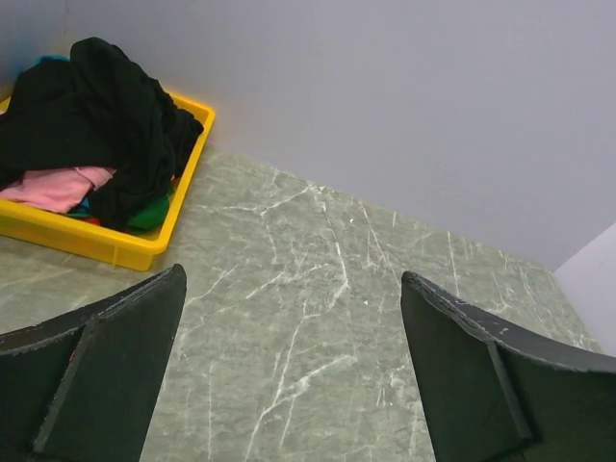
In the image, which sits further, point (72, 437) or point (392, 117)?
point (392, 117)

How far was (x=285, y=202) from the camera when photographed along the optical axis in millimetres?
692

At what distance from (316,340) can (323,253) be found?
174 millimetres

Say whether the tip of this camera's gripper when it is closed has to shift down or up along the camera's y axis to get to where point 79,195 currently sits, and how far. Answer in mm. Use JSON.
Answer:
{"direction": "up", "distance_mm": 60}

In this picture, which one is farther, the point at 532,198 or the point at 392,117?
the point at 532,198

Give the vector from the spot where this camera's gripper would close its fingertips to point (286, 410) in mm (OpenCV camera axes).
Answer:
(-16, 177, 264)

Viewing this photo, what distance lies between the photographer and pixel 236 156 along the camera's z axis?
73.4cm

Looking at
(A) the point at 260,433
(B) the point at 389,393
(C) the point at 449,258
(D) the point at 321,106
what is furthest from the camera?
(C) the point at 449,258

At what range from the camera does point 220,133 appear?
2.368ft

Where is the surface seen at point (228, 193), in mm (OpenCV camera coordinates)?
(-132, -67, 640)

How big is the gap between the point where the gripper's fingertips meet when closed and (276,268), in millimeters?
417

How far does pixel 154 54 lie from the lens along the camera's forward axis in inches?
24.88

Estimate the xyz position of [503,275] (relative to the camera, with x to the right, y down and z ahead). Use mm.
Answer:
(448, 96, 850)

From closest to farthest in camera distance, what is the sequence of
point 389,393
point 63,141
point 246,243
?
point 63,141
point 389,393
point 246,243

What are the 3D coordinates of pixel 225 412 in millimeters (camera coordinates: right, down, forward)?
(-83, 184, 384)

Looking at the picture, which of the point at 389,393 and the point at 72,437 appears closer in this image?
the point at 72,437

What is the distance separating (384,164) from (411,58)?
8.13 inches

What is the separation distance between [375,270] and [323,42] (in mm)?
396

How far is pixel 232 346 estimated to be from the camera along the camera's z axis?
441mm

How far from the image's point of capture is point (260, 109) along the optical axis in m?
0.69

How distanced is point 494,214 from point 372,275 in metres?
0.41

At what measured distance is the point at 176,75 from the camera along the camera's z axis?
65.4cm

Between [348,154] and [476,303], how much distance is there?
1.259 ft

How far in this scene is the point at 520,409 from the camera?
0.07m

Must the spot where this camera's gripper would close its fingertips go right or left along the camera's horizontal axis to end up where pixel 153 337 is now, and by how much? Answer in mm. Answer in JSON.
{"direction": "left", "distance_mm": 43}

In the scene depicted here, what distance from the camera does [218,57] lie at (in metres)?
0.64

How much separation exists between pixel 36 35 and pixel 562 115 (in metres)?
0.89
